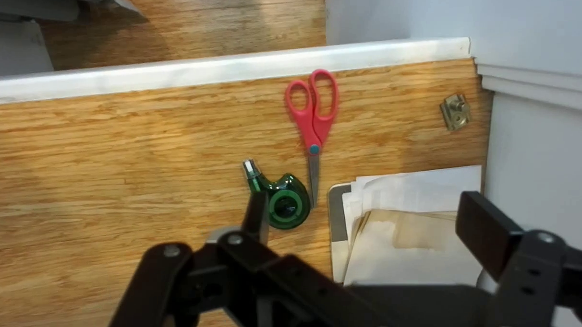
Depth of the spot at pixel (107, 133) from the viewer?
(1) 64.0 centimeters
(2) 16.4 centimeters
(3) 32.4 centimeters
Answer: (3)
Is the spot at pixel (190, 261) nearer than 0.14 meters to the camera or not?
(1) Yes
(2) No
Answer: (1)
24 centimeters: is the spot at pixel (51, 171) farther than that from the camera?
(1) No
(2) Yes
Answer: (2)
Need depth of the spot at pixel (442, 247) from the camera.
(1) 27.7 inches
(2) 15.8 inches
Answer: (2)
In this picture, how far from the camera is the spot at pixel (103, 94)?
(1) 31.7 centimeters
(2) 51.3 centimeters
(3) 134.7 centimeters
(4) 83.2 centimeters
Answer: (1)
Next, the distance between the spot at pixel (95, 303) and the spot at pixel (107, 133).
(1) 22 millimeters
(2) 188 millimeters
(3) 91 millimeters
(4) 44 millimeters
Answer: (2)
